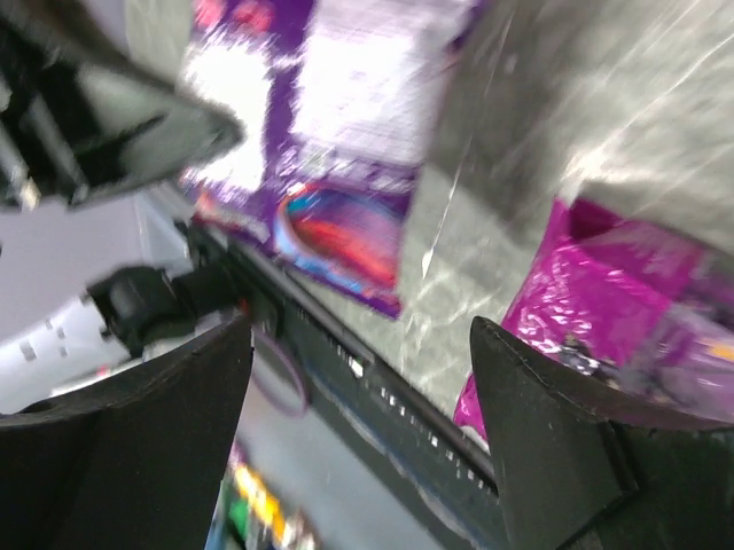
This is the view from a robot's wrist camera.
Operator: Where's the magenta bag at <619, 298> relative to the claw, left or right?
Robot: I'm going with right.
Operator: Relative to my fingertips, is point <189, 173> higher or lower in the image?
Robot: Point <189, 173> is higher in the image.
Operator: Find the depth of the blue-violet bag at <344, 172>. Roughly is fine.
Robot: It's about 0.19 m away.
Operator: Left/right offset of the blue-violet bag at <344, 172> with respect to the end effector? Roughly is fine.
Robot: About 0.01 m left.
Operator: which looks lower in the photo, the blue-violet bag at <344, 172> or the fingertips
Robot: The fingertips are lower in the photo.
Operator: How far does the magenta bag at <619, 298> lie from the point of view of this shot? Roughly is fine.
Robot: 0.17 m or so.
